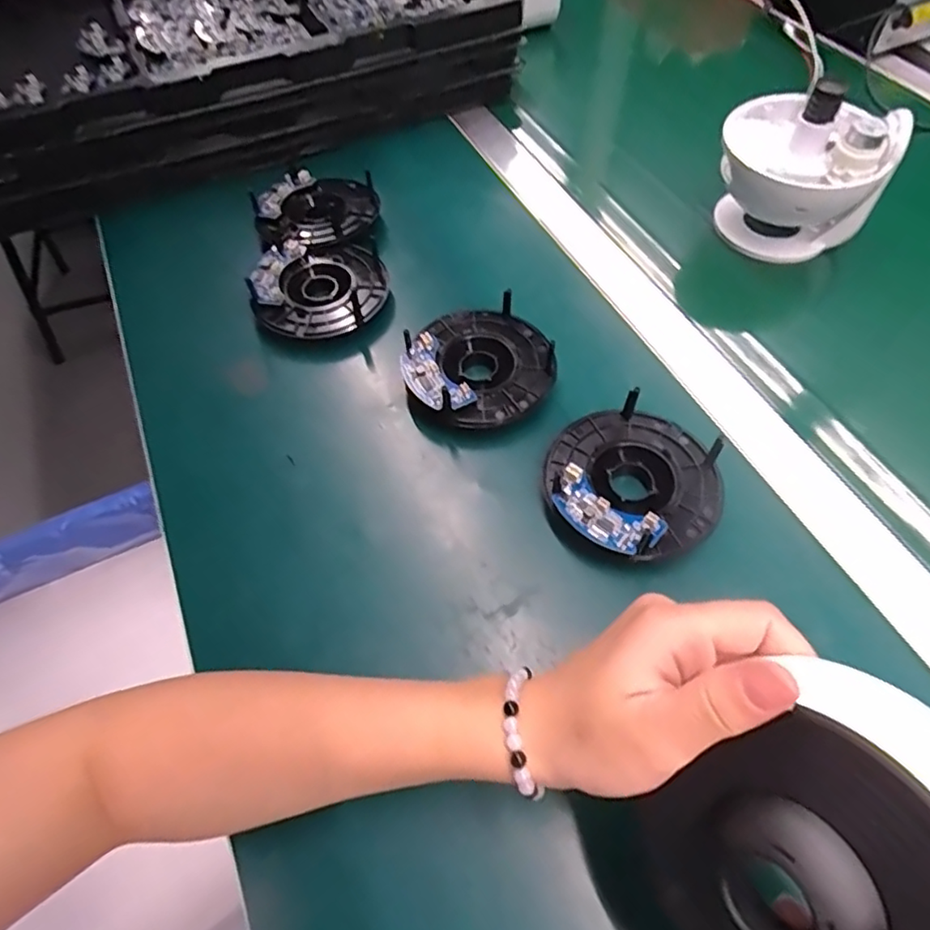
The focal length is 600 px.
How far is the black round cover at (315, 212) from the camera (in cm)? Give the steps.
Edges: (252, 206), (380, 206)
True span ~ 10.6 cm
Span in the image = 380 - 252 = 128 px
Distance = focal length * true span / span in the image = 600 * 10.6 / 128 = 49.7 cm
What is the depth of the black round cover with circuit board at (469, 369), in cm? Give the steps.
Edges: (409, 397), (553, 341)
True span ~ 10.5 cm
Span in the image = sqrt((553 - 409)**2 + (397 - 341)**2) = 155 px
Distance = focal length * true span / span in the image = 600 * 10.5 / 155 = 40.6 cm
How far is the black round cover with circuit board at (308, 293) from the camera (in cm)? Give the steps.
Edges: (249, 297), (391, 293)
True span ~ 10.8 cm
Span in the image = sqrt((391 - 249)**2 + (297 - 293)**2) = 142 px
Distance = focal length * true span / span in the image = 600 * 10.8 / 142 = 45.6 cm
